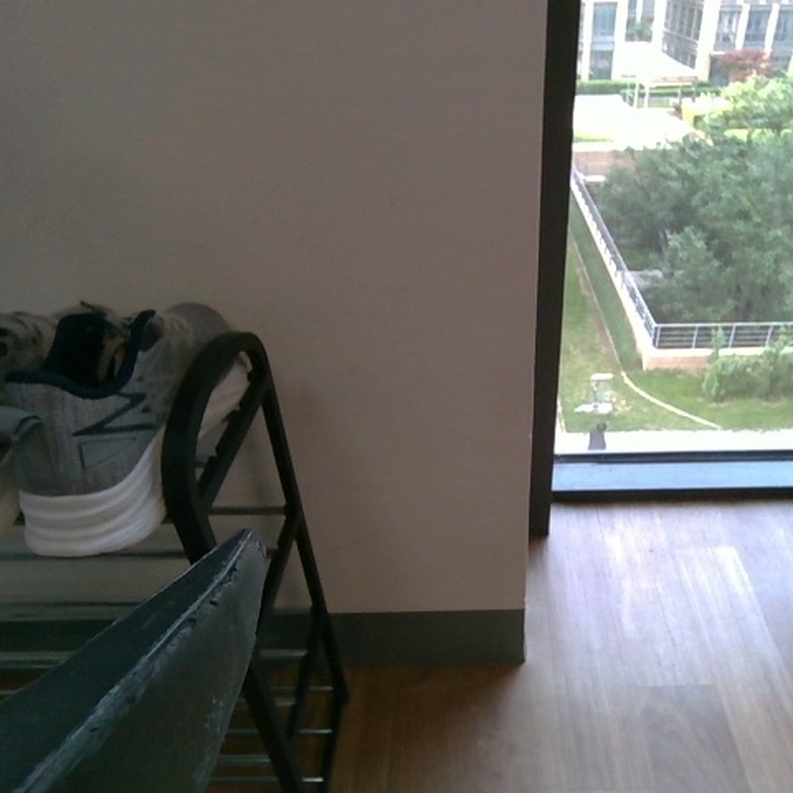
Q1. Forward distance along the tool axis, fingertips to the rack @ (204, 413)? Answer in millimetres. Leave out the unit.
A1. 293

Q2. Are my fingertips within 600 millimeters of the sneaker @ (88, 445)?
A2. Yes

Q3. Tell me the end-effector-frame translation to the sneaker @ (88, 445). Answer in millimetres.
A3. left: 236, down: 138 and forward: 236

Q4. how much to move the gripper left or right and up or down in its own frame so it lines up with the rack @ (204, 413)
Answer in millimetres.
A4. left: 193 and down: 151

